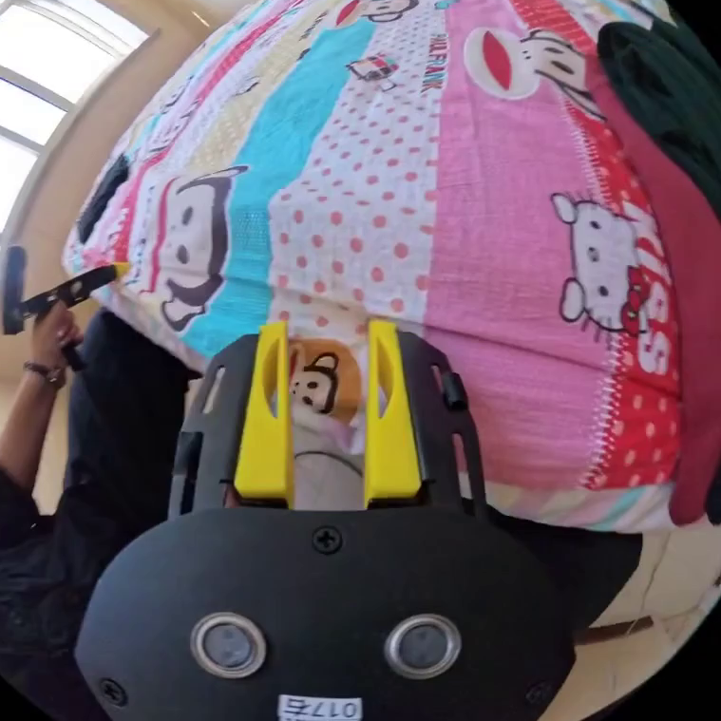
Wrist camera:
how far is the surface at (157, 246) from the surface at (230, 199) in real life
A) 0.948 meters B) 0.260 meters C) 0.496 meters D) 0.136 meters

D

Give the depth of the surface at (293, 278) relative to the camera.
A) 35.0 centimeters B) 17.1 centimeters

B

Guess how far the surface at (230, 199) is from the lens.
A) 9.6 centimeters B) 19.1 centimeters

B

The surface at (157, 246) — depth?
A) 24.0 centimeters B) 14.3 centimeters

A

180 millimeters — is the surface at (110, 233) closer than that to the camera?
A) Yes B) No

B

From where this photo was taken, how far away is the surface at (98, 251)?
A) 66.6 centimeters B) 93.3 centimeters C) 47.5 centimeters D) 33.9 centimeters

D

